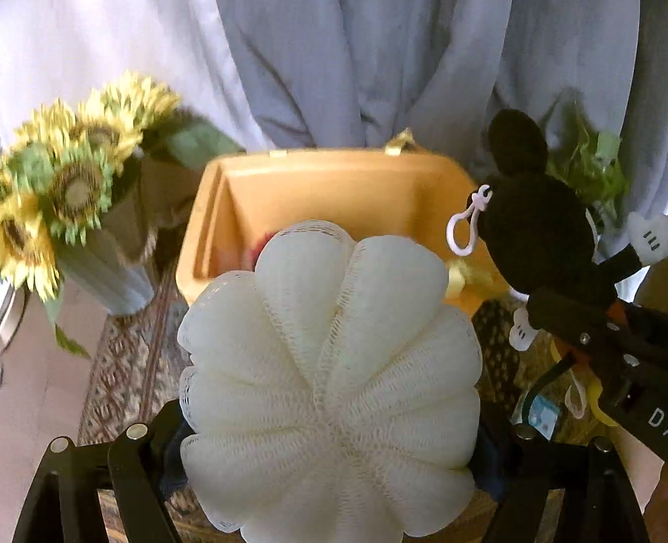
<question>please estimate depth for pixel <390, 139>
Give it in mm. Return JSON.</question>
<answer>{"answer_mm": 384}</answer>
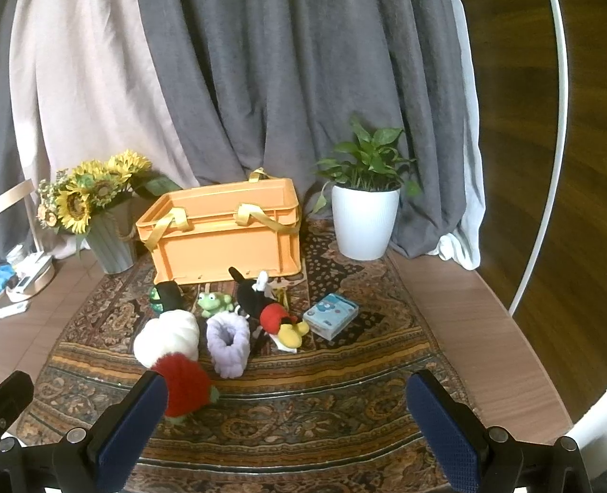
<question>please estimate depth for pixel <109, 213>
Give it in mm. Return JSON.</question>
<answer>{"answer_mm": 517}</answer>
